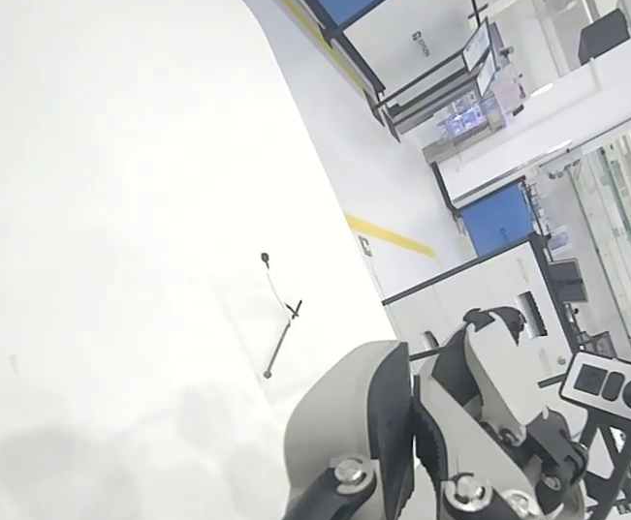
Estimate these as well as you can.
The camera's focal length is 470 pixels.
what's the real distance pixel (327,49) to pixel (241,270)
The distance of pixel (327,49) from pixel (241,270) is about 2881 mm.
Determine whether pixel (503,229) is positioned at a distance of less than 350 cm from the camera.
no
